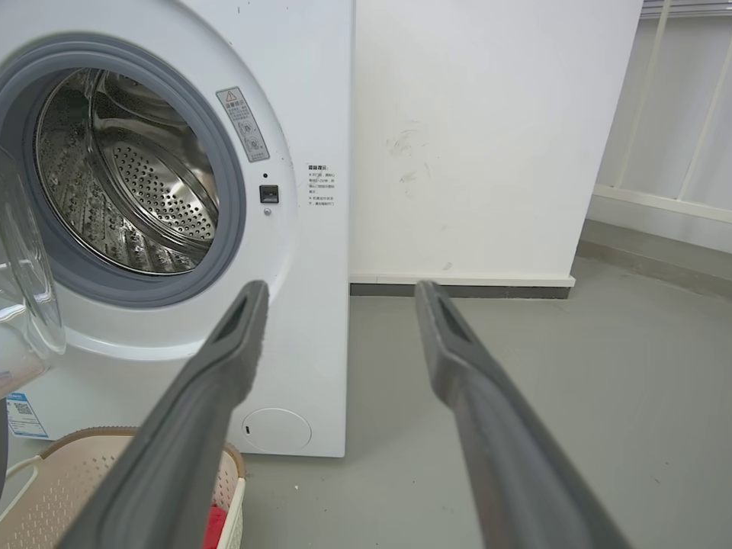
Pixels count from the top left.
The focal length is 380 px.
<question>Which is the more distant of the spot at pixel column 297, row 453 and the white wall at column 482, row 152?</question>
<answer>My answer is the white wall at column 482, row 152.</answer>
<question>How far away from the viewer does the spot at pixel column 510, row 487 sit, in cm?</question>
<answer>Maybe 6.3cm.</answer>
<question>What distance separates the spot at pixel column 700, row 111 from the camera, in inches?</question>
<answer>Its depth is about 48.8in.</answer>
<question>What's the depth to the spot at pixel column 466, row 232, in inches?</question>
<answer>About 42.8in.</answer>
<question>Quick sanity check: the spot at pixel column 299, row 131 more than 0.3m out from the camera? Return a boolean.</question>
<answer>true</answer>
